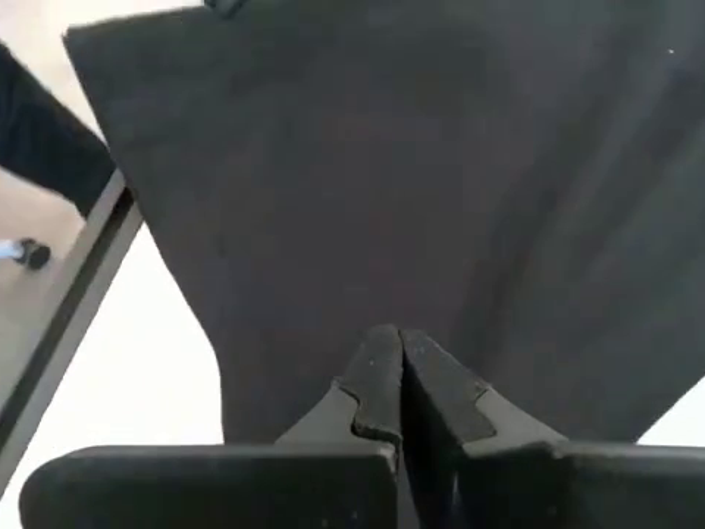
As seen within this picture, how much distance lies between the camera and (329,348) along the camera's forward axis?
6.60 inches

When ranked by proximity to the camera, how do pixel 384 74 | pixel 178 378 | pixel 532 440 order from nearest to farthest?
pixel 532 440, pixel 178 378, pixel 384 74

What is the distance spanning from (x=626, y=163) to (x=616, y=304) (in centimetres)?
6.1

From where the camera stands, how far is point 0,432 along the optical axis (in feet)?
0.458

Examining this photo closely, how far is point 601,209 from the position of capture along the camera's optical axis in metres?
0.186

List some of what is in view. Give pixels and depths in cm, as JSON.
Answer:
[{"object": "black cloth", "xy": [463, 177], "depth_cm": 19.2}]

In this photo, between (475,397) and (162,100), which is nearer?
(475,397)

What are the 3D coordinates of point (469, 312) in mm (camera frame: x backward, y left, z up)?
(-172, -42, -17)

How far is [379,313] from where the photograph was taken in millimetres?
173

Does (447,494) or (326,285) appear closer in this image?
(447,494)

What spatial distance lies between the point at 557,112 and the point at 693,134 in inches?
2.22

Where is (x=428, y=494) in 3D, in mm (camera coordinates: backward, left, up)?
(-76, -12, -37)

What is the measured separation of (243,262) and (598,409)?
13.6 centimetres

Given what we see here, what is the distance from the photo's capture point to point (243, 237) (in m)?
0.184

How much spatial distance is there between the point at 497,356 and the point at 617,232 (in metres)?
0.070

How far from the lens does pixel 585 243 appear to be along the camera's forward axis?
18.1 centimetres

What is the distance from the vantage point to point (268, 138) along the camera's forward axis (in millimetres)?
199

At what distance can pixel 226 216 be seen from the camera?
0.613 feet
